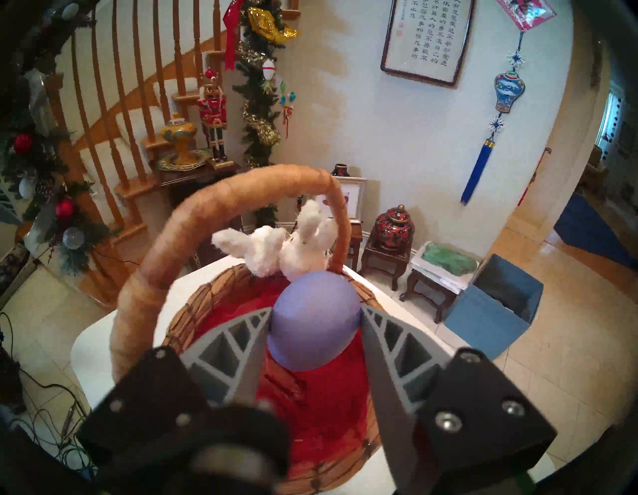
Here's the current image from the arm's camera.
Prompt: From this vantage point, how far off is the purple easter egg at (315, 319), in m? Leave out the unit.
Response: 0.103

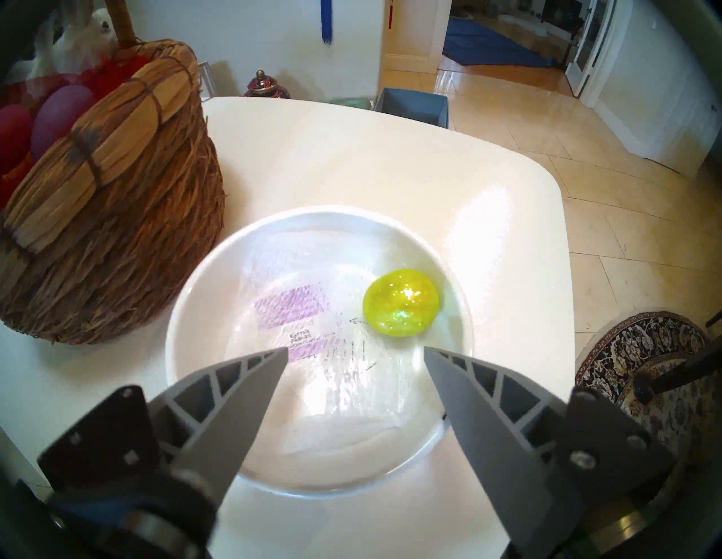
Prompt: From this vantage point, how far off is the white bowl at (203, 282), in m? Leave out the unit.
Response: 0.136

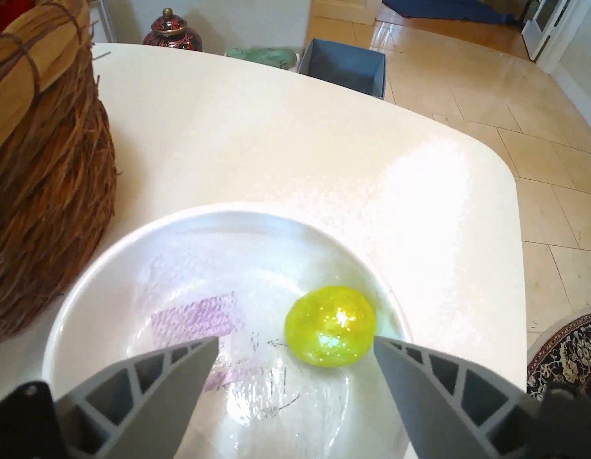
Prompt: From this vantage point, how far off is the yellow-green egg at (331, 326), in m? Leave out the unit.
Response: 0.126

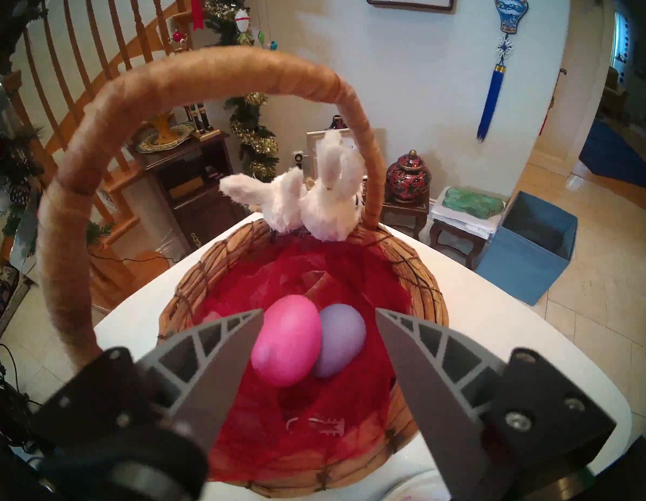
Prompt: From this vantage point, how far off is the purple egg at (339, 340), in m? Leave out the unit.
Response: 0.166

